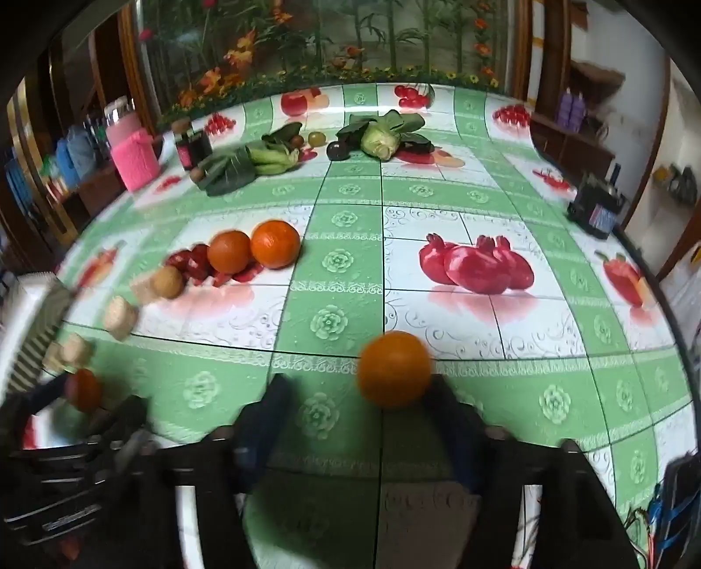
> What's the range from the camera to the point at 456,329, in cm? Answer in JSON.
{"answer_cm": 13.9}
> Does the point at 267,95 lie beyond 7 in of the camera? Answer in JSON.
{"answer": true}
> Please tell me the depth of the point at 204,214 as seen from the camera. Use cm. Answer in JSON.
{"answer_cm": 19.6}
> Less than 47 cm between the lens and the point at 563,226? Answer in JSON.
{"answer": true}
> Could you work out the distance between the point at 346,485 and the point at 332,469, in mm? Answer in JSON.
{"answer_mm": 9}
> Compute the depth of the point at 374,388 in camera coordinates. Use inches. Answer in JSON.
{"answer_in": 3.9}
